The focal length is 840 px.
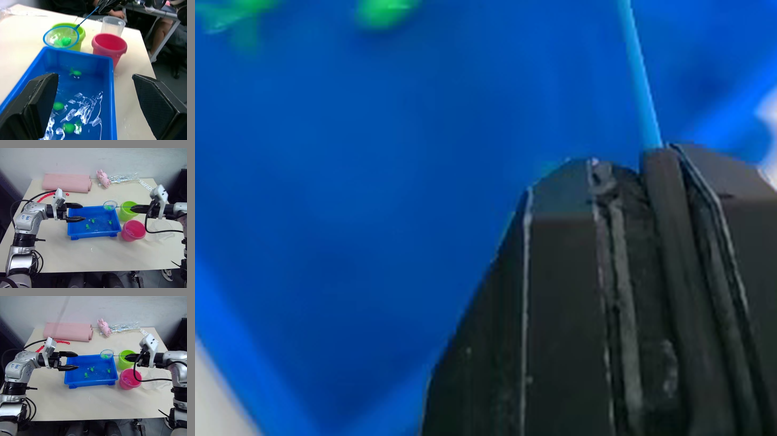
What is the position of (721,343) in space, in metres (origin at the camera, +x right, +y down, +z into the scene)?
(0.018, 0.010, 0.064)

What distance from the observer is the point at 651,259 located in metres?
0.071

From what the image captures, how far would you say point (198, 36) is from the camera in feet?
1.038

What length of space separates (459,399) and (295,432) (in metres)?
0.148

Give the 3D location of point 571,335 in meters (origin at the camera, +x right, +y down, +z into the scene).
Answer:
(0.006, 0.008, 0.062)

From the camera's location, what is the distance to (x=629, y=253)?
7.1 centimetres

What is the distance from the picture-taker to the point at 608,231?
72 millimetres

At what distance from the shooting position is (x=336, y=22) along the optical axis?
31.0cm

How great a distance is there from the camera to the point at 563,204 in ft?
0.246

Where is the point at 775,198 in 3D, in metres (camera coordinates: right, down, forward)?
(0.025, -0.002, 0.072)

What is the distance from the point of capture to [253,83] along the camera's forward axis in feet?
1.002

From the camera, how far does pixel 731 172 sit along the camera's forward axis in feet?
0.253

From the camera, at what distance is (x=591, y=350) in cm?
6.2
